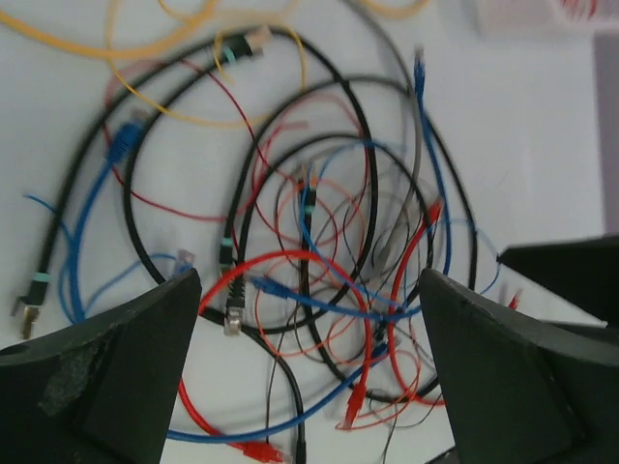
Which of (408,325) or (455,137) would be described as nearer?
(408,325)

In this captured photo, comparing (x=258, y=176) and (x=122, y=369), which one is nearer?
(x=122, y=369)

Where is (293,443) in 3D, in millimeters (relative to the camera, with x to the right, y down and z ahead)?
(-18, 189, 341)

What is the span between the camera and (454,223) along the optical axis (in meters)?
0.436

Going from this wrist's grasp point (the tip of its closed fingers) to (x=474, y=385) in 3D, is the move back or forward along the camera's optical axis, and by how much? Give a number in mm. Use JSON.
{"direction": "back", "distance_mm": 49}

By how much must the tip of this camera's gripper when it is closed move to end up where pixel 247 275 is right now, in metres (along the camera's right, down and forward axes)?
(-0.052, 0.015, 0.160)

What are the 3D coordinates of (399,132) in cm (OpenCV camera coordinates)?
(9.1, -10.6, 39.4)

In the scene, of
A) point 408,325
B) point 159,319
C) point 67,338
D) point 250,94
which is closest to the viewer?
point 67,338

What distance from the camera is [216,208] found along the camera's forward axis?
304mm

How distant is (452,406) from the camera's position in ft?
0.379

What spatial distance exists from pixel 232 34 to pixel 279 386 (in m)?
0.299

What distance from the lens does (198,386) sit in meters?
0.299

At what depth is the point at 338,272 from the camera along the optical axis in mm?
332

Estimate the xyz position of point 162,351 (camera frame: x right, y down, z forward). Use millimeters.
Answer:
(-45, 35, 112)

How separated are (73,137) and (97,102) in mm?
29

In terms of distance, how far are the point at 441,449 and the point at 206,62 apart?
0.472m

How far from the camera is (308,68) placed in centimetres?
34.1

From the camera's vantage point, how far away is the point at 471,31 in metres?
0.443

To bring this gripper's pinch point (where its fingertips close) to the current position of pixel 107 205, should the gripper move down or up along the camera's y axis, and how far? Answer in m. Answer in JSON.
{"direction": "up", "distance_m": 0.039}

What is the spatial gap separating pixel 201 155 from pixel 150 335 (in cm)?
21.7

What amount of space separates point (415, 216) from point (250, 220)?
0.187m

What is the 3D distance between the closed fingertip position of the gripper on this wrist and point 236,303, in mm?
158

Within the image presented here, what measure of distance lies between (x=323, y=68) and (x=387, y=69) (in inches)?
3.02

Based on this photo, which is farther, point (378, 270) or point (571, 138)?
point (571, 138)

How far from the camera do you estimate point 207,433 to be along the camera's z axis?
30.3cm

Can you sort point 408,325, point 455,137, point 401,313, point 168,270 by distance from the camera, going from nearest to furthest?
1. point 168,270
2. point 401,313
3. point 408,325
4. point 455,137

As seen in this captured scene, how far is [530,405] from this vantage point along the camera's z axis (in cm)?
7.4
